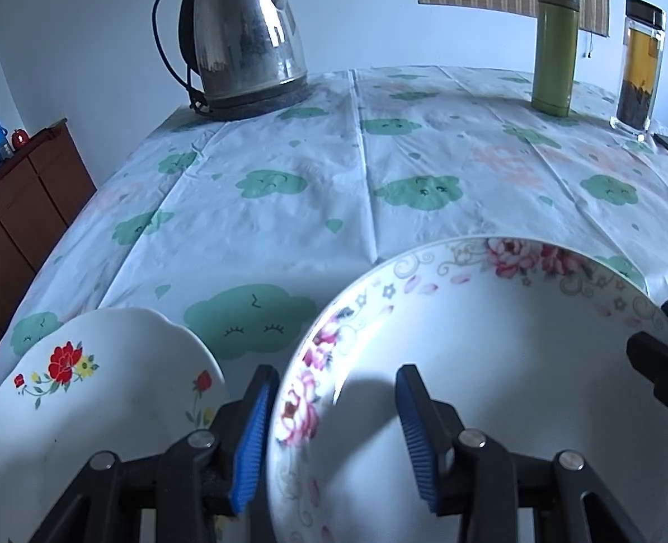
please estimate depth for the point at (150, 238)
About 0.242 metres

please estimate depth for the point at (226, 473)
About 0.065 metres

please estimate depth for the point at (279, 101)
About 0.423 metres

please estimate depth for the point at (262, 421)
About 0.092 metres

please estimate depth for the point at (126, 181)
About 0.340 metres

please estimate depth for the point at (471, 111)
About 0.362 metres

